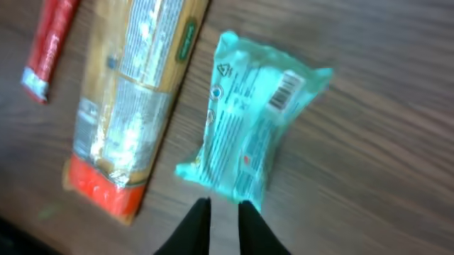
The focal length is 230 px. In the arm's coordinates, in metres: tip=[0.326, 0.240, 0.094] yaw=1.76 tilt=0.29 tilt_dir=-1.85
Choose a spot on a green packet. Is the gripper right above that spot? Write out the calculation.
Green packet: at (265, 85)
Where the gripper would land: (253, 145)
Offset right in the image ≈ 0.006 m
Offset up in the image ≈ 0.042 m
Image right, in the arm's axes = (cos(yaw), sin(yaw)) = (cos(1.76), sin(1.76)) = (-0.188, 0.982)
Image up, in the arm's axes = (-sin(yaw), cos(yaw)) = (-0.982, -0.188)
Move = offset right × image right + offset up × image up = 0.006 × (-0.188, 0.982) + 0.042 × (-0.982, -0.188) = (-0.042, -0.002) m
Target = tip + move = (0.326, 0.240) + (-0.042, -0.002) = (0.284, 0.238) m
Length of the move = √((-0.042)² + (-0.002)²) = 0.042 m
Lined up (within 0.02 m)? 0.042 ≥ 0.02, so no
